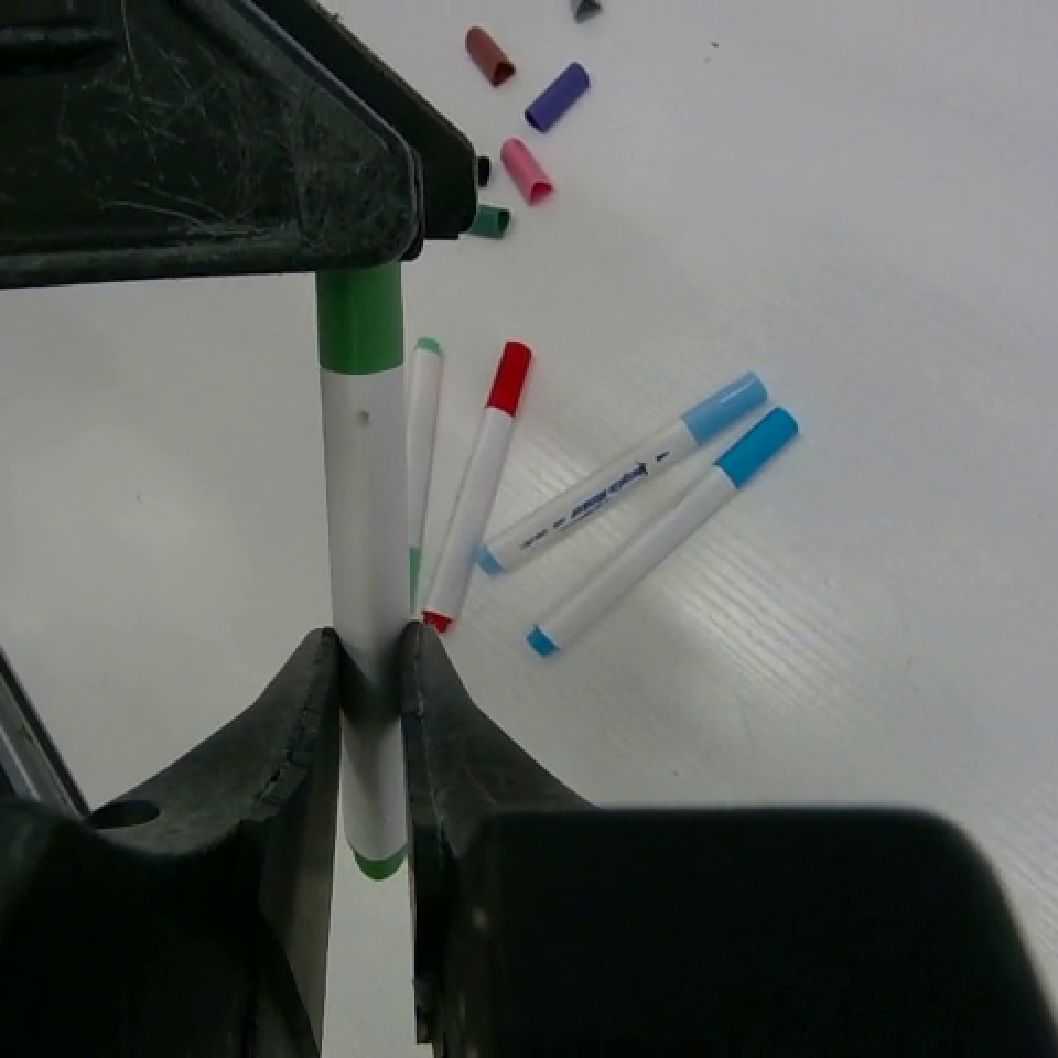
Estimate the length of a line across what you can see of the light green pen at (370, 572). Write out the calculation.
Real size: about 1.2 cm
Edges: (332, 574), (407, 571)
Apparent size = sqrt((407 - 332)^2 + (574 - 571)^2) = 75 px
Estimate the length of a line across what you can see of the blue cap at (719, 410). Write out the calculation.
Real size: about 2.9 cm
Edges: (691, 430), (760, 383)
Apparent size = sqrt((760 - 691)^2 + (430 - 383)^2) = 83 px
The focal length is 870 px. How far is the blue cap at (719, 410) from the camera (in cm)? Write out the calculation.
Distance from the camera = focal length * real size / apparent size = 870 * 2.9 / 83 = 30.4 cm
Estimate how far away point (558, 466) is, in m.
0.34
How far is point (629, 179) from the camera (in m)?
0.36
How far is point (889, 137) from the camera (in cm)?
32.1
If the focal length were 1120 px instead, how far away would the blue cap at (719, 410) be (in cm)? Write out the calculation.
Distance from the camera = focal length * real size / apparent size = 1120 * 2.9 / 83 = 39.1 cm
